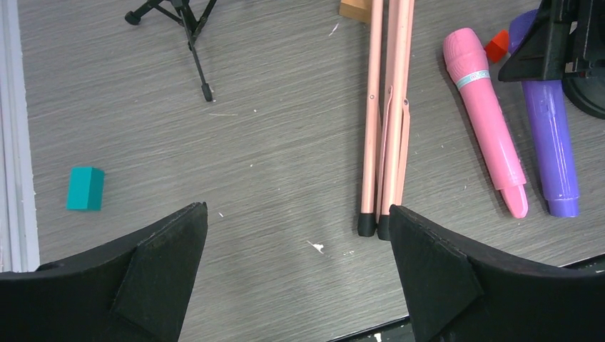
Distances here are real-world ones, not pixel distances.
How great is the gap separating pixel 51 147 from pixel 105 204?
0.111 metres

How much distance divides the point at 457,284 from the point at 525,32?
0.370 meters

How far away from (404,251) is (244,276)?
0.266m

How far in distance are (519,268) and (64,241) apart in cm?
45.1

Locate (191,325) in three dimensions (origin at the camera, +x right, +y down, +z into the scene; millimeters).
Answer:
(-124, 171, 342)

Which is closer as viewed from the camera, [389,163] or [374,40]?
[389,163]

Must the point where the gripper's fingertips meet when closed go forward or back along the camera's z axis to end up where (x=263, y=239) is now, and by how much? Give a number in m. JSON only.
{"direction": "forward", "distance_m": 0.212}

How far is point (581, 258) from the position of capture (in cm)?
34.9

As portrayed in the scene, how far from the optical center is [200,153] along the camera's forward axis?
1.269 feet

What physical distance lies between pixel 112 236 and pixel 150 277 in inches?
12.95

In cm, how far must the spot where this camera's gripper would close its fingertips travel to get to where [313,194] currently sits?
22.4

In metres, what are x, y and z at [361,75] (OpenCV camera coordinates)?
(0.078, -0.128, 0.406)

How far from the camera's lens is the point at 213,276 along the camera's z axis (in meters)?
0.354

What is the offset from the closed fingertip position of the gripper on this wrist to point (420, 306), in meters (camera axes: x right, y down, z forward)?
(0.045, 0.030, -0.039)

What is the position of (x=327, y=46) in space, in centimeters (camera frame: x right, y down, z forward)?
(3.5, -17.2, 41.7)

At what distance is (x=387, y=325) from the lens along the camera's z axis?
1.109 feet

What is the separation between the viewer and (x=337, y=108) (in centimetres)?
39.7

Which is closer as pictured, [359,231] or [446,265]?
[446,265]

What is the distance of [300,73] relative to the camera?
0.409 metres

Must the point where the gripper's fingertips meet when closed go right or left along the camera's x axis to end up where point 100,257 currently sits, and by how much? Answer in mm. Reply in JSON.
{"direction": "left", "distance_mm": 51}

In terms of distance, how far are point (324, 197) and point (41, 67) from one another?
0.426 m

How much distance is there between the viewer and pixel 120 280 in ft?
0.257

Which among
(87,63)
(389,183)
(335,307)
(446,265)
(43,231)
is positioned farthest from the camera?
(87,63)

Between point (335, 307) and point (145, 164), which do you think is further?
point (145, 164)

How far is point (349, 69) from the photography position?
40.9 cm

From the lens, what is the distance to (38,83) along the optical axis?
413 millimetres

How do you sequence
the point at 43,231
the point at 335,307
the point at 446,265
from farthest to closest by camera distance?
the point at 43,231 > the point at 335,307 > the point at 446,265
